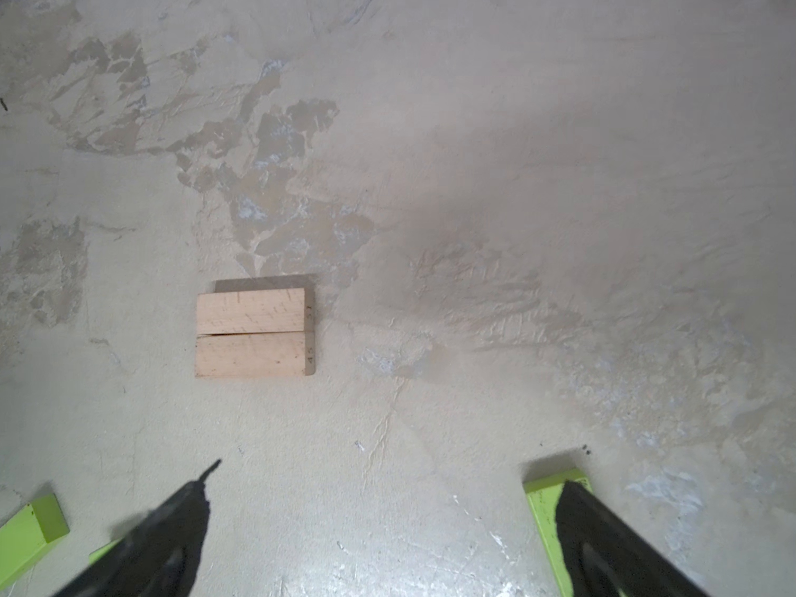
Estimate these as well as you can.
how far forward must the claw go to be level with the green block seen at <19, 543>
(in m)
0.087m

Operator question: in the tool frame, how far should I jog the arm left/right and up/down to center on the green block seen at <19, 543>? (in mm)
Left by 240mm / down by 153mm

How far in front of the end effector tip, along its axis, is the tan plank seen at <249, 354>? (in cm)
12.1cm

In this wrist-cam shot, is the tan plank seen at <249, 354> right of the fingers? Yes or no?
No

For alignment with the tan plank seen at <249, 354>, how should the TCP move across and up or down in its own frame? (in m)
Left by 0.079m / down by 0.036m

